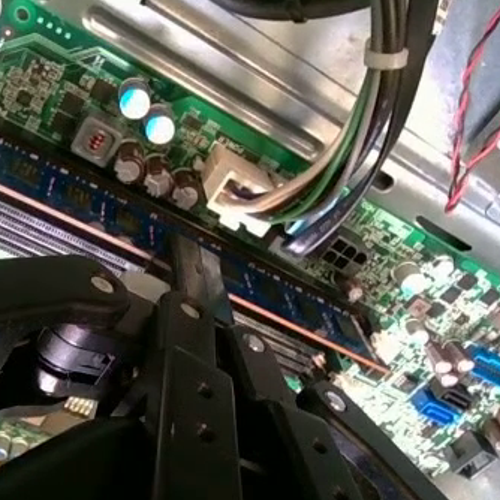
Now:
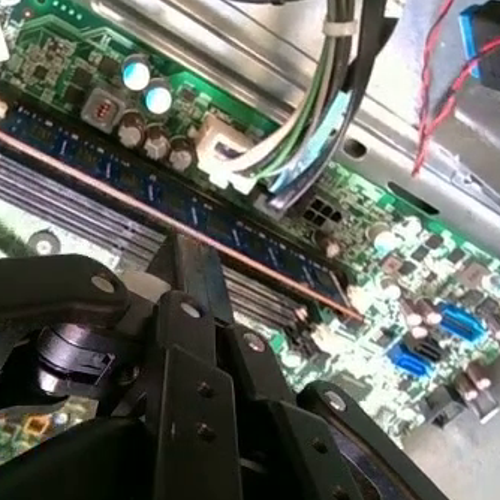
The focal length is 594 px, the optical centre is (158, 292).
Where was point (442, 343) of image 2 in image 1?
[471, 388]
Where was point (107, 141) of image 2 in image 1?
[100, 175]
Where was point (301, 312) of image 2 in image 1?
[318, 358]
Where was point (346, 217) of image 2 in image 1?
[370, 257]
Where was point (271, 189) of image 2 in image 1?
[290, 231]
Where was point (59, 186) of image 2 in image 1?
[46, 225]
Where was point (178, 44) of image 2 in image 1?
[183, 65]
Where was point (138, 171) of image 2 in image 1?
[137, 209]
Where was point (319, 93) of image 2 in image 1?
[359, 129]
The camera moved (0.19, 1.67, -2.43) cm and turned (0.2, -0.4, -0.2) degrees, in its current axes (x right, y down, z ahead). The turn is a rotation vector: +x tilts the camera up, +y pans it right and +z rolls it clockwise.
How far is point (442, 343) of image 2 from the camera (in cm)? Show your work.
In image 1: (471, 388)
Lens distortion: small
Corrected for the turn = (471, 388) rotated by (-0.2, 0.4, 0.2) degrees = (476, 392)
Shift in y = 392 − 343 = 49 px
Pixels from centre = 392 − 292 = 100 px
Depth = (focal length × move down − pixels from centre × move ahead) / shift = (594 × 1.67 − 100 × (-2.43)) / 49 = (991.98 − (-243)) / 49 = 1234.98 / 49 = 25.2 cm
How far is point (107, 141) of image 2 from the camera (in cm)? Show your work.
In image 1: (100, 175)
Lens distortion: small
Corrected for the turn = (100, 175) rotated by (-0.2, 0.4, 0.2) degrees = (105, 177)
Shift in y = 177 − 141 = 36 px
Pixels from centre = 177 − 292 = -115 px
Depth = (focal length × move down − pixels from centre × move ahead) / shift = (594 × 1.67 − (-115) × (-2.43)) / 36 = (991.98 − 279.45) / 36 = 712.53 / 36 = 19.8 cm
